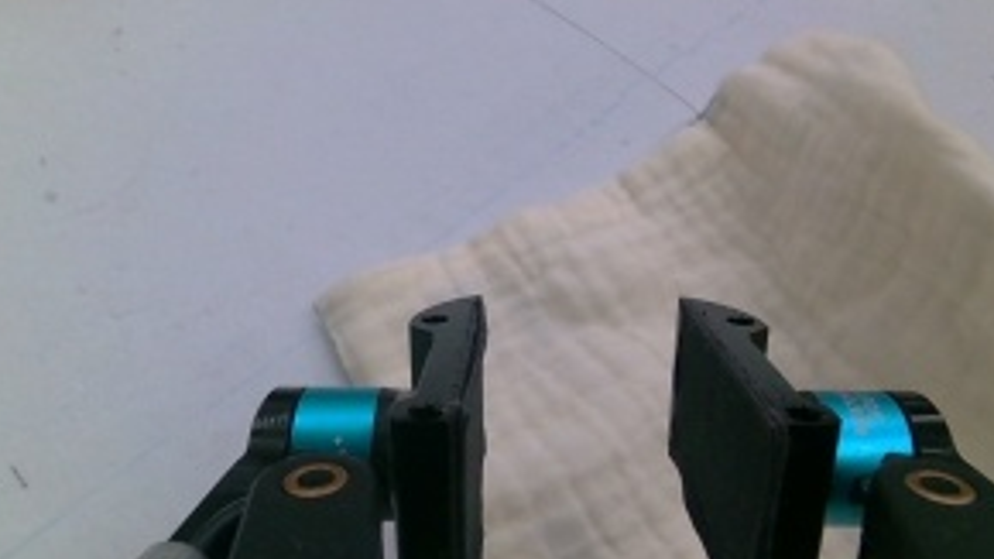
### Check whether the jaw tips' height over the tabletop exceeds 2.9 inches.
no

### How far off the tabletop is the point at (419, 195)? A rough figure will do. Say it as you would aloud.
zero inches

